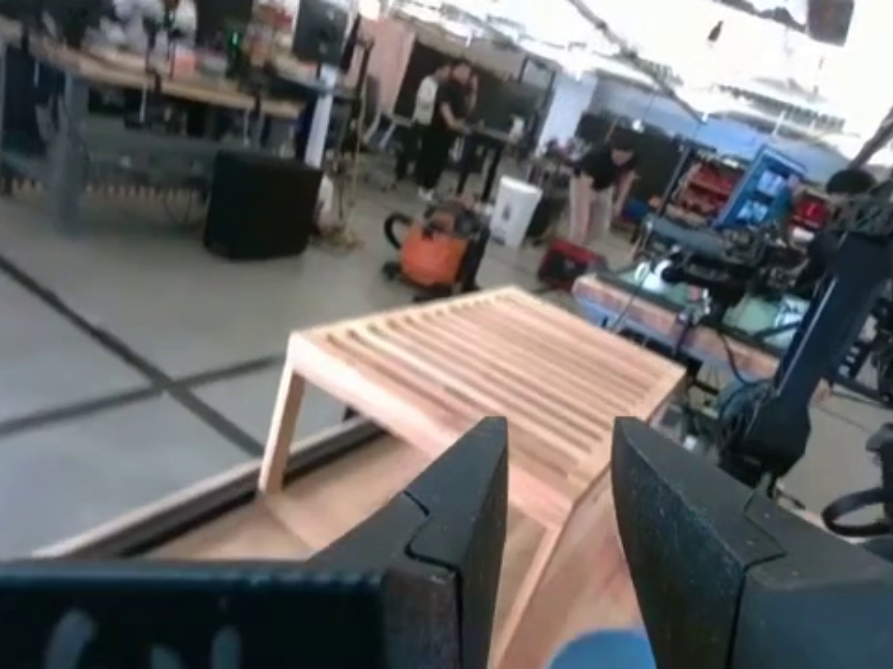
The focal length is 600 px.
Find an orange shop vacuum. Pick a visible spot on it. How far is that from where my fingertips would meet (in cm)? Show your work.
Where the fingertips would meet: pixel (567, 444), depth: about 11.0 cm
Orange shop vacuum: pixel (439, 242), depth: about 362.5 cm
Ahead = object depth - fingertip depth = 362.5 - 11.0 = 351.5 cm
Right of the fingertips: about -44.2 cm
Down from the fingertips: about -60.2 cm
Straight-line distance = sqrt(ahead^2 + right^2 + down^2) = sqrt(351.5^2 + (-44.2)^2 + (-60.2)^2) = 359.3 cm
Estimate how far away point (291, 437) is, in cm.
51.4
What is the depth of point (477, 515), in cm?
6.9
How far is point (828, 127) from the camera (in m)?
4.663
